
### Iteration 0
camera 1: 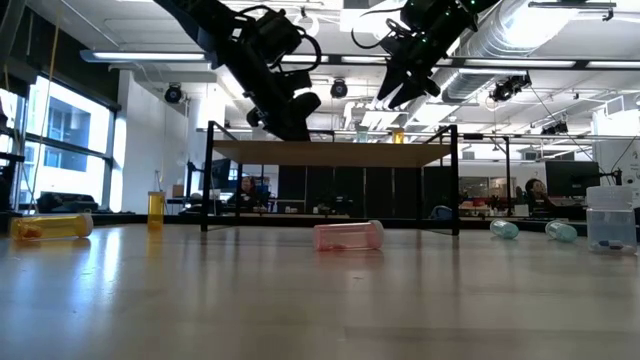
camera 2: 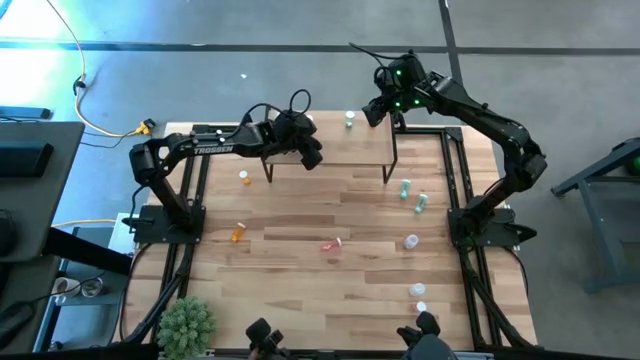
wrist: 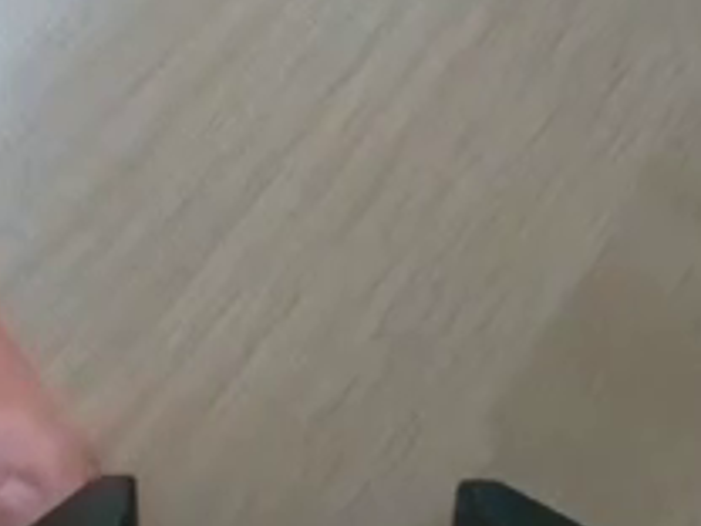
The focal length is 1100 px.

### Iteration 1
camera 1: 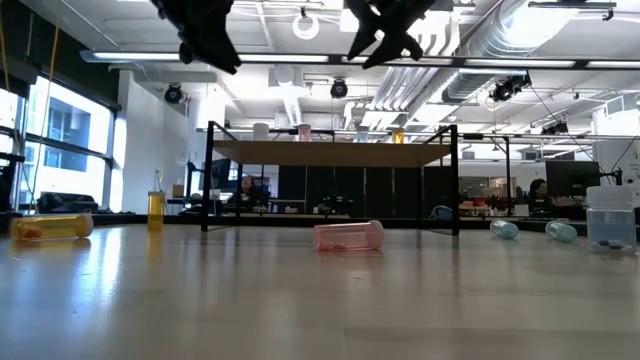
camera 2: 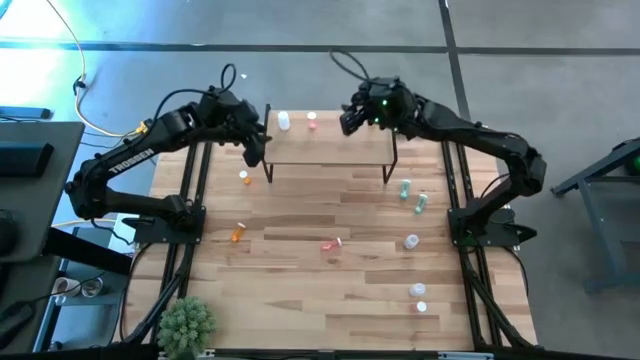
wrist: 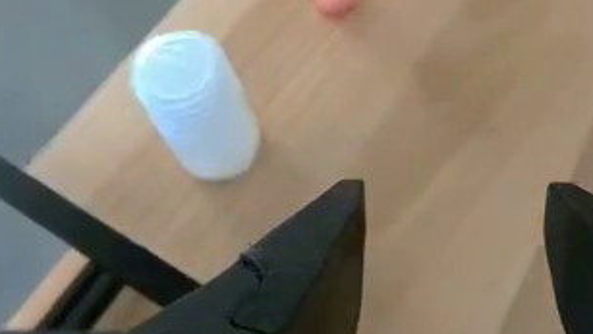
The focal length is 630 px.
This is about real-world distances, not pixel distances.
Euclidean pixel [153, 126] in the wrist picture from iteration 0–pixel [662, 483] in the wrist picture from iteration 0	7.6 centimetres
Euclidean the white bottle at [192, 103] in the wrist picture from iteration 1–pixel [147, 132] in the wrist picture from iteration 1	6.7 centimetres
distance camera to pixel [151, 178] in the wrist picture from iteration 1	26.5 centimetres
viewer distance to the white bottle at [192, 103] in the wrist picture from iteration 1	21.3 centimetres
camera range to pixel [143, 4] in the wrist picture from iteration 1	157.0 centimetres
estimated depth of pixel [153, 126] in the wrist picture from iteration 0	14.3 centimetres
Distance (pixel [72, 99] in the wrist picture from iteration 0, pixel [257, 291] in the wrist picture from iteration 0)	4.1 centimetres
